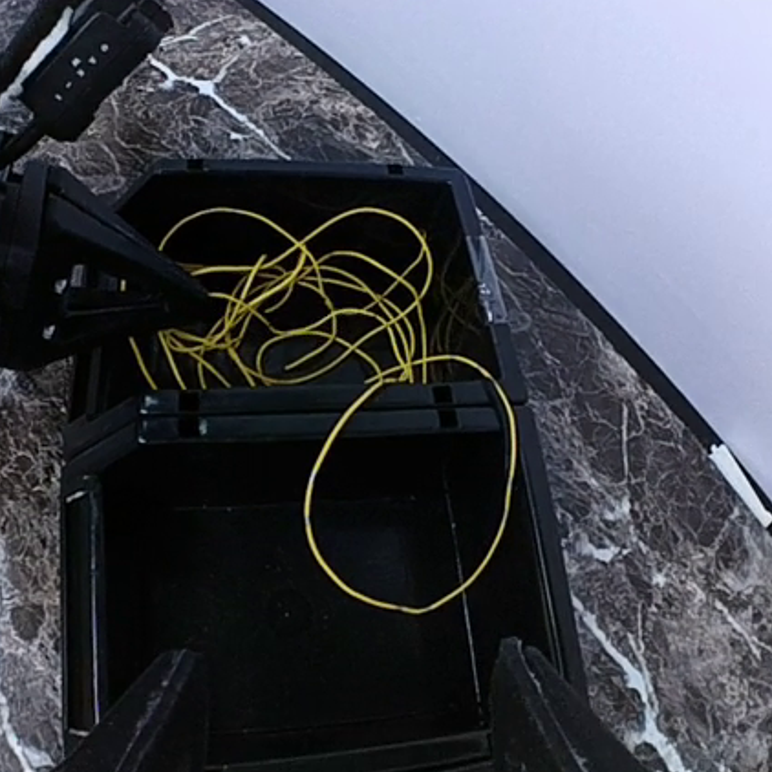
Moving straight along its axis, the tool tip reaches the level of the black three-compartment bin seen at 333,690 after 0.092 m.
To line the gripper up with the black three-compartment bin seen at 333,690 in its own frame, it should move 0.006 m left and 0.137 m down.
